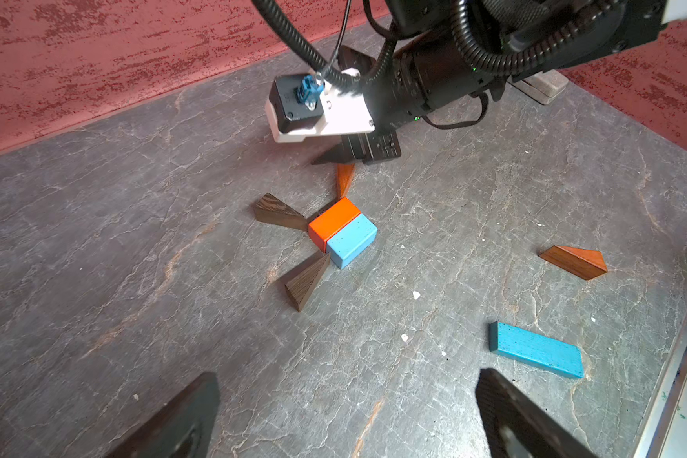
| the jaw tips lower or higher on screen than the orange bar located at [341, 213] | lower |
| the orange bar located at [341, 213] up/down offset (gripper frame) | down by 35 mm |
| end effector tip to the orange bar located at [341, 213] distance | 234 mm |
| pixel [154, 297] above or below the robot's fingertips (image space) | above |
